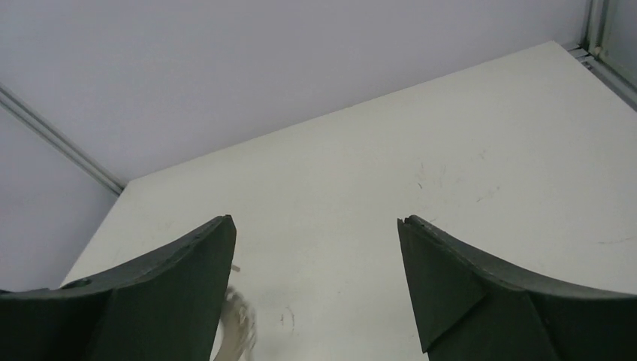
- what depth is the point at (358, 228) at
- around 0.490 meters
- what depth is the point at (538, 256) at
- around 0.360 meters
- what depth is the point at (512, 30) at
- around 0.597 meters
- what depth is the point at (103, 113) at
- around 0.792 meters
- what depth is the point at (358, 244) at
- around 0.470 meters
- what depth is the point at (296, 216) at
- around 0.565 meters
